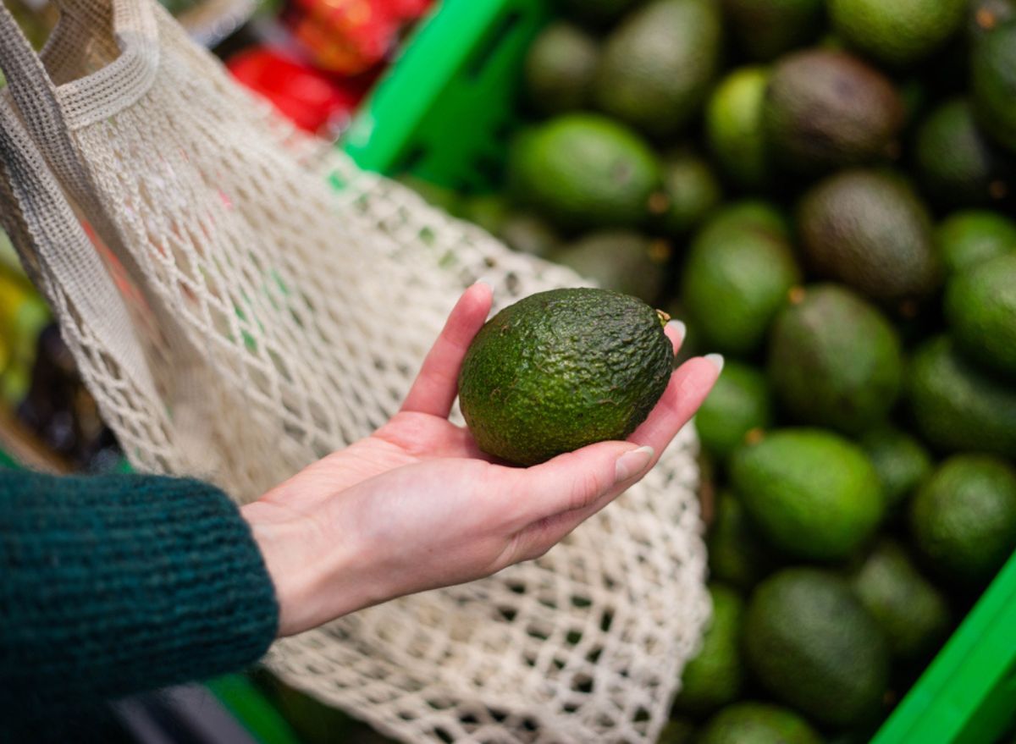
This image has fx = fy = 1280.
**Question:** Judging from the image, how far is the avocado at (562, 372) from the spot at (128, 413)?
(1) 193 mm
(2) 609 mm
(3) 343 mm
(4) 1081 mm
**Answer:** 1

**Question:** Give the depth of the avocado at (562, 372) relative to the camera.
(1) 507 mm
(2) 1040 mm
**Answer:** 1

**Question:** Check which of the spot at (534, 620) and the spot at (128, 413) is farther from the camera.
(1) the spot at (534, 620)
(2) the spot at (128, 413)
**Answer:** 1

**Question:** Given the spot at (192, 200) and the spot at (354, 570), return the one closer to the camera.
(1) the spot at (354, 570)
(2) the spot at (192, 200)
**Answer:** 1

